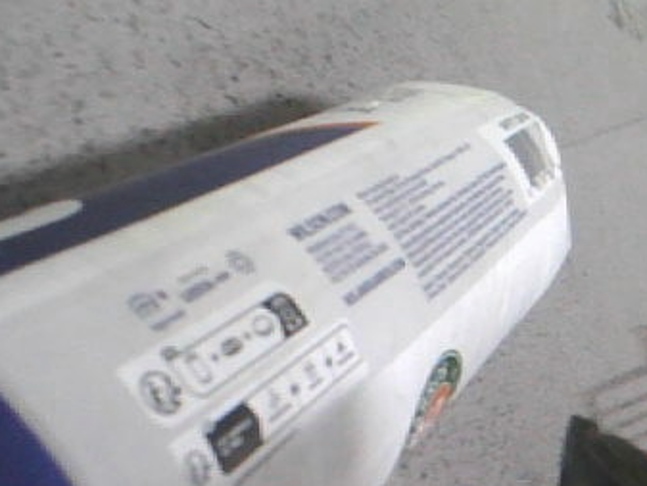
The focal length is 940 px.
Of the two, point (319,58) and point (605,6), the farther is point (605,6).
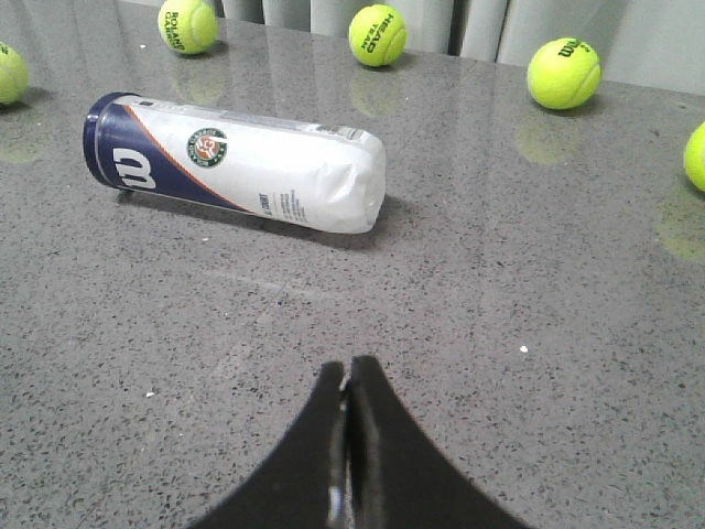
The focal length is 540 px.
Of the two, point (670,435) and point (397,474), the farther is point (670,435).
